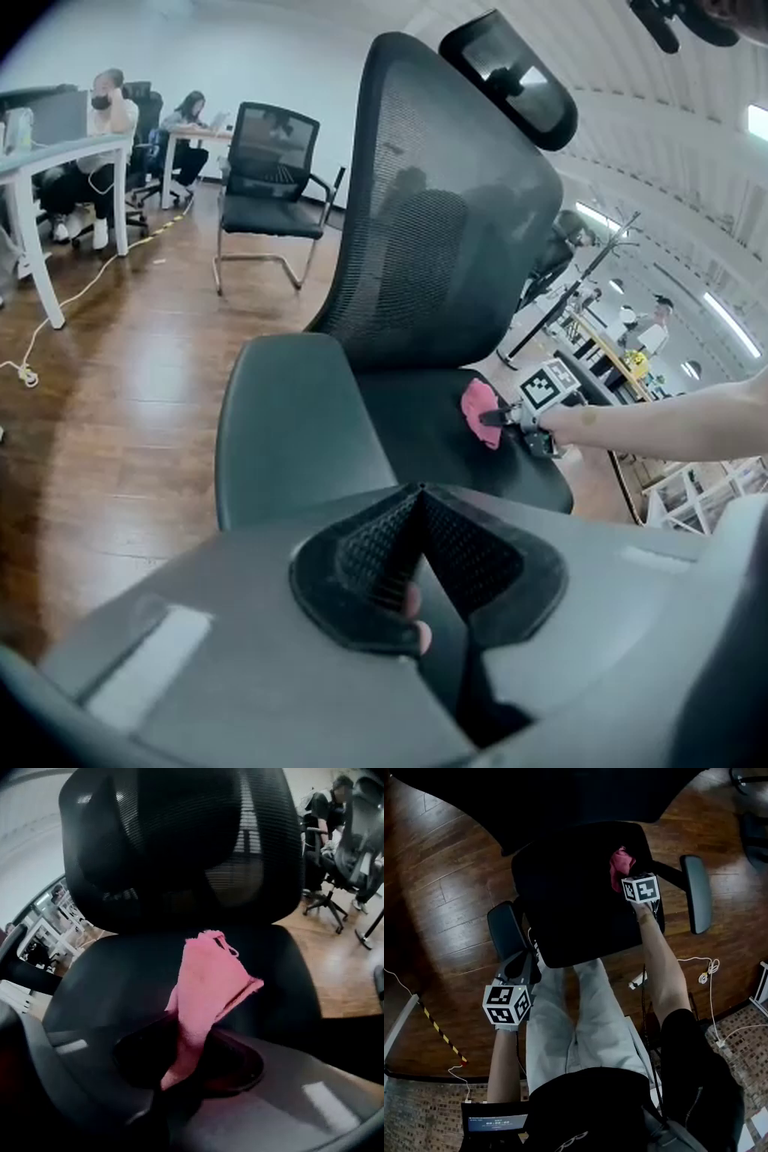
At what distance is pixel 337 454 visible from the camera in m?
0.110

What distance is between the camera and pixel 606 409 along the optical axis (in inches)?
9.77

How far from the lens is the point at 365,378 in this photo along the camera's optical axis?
1.349ft

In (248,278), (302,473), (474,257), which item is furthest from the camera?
(248,278)

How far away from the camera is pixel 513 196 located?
289mm

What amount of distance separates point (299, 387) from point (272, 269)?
4.920 ft

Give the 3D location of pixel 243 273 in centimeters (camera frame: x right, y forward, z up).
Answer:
(-82.3, 115.0, 62.3)

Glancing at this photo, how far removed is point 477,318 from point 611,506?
7.008 ft

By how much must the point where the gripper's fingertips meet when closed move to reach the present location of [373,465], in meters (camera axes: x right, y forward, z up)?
(-0.030, 0.003, 0.010)

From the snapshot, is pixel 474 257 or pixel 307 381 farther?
pixel 474 257

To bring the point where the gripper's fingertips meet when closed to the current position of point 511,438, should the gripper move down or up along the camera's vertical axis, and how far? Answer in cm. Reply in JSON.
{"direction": "down", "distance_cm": 7.0}

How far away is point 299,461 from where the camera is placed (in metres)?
0.102

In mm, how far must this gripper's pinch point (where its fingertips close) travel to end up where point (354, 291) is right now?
270

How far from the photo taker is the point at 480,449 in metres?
0.394

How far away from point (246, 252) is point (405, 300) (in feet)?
4.986

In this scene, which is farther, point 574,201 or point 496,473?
point 574,201

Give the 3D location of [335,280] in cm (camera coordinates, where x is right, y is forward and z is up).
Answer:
(-6.7, 28.5, 13.5)

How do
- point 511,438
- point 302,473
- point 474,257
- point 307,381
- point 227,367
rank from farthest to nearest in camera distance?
point 227,367 → point 511,438 → point 474,257 → point 307,381 → point 302,473

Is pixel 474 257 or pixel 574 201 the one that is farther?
pixel 574 201

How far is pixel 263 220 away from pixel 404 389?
37.32 inches

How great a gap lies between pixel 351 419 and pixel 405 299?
269 mm

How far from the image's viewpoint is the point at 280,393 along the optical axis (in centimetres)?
12.1

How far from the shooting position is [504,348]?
6.358 feet

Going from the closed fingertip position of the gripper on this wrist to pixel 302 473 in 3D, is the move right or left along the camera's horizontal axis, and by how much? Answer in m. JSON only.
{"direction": "left", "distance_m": 0.061}

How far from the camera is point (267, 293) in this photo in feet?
3.693

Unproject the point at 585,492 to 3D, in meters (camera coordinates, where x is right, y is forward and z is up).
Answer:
(1.429, 1.167, -0.813)

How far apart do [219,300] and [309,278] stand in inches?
22.68
